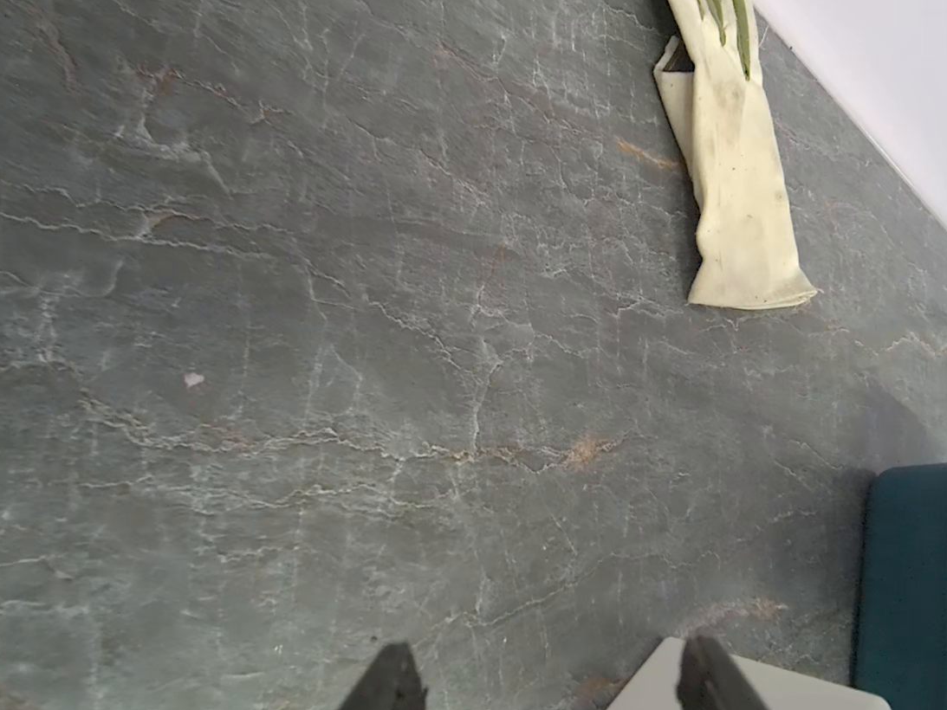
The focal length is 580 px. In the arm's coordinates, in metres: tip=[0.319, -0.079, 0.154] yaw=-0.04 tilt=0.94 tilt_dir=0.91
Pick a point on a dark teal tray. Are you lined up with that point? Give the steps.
Dark teal tray: at (934, 682)
Where the gripper would land if lowered straight down: (292, 585)
Gap right in the picture ≈ 0.356 m
Gap up in the picture ≈ -0.075 m
Picture right, in the arm's axes = (cos(yaw), sin(yaw)) = (cos(-0.04), sin(-0.04)) = (0.999, -0.040)
Picture up, in the arm's axes = (-sin(yaw), cos(yaw)) = (0.040, 0.999)
Move = gap right × picture right + gap up × picture up = 0.356 × (0.999, -0.040) + (-0.075) × (0.040, 0.999) = (0.353, -0.089) m
Target = tip + move = (0.319, -0.079) + (0.353, -0.089) = (0.672, -0.168) m
Length of the move = √(0.353² + (-0.089)²) = 0.364 m
Lined up (within 0.02 m)? 0.364 ≥ 0.02, so no
